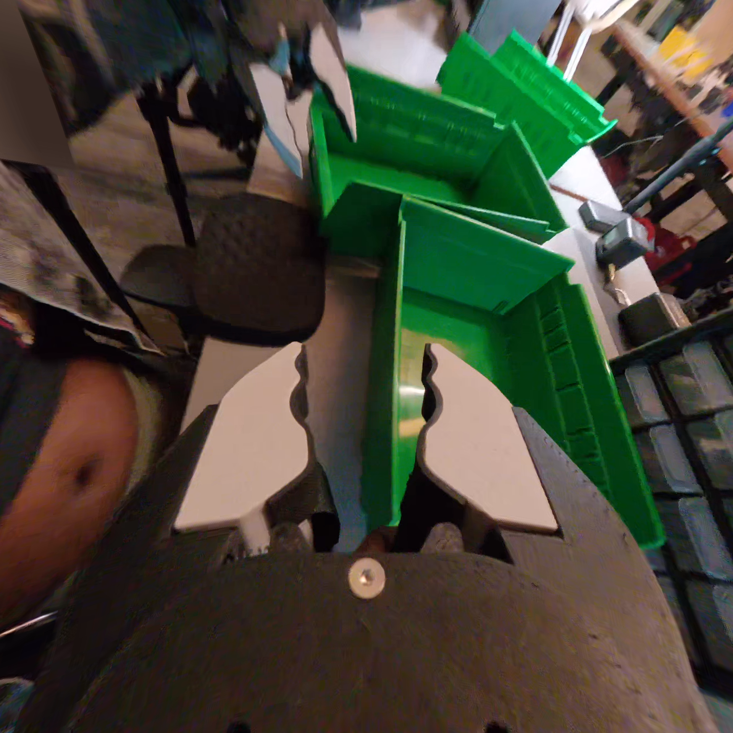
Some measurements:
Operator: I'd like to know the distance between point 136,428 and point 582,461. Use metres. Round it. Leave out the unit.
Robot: 0.39
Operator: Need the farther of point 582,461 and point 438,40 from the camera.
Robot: point 438,40
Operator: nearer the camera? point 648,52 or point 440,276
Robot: point 440,276
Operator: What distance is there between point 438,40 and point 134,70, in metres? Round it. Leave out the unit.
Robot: 0.82
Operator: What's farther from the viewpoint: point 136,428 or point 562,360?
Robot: point 562,360
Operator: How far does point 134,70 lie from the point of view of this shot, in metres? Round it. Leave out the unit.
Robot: 0.29
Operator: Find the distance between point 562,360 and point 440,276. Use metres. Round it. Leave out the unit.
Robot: 0.16
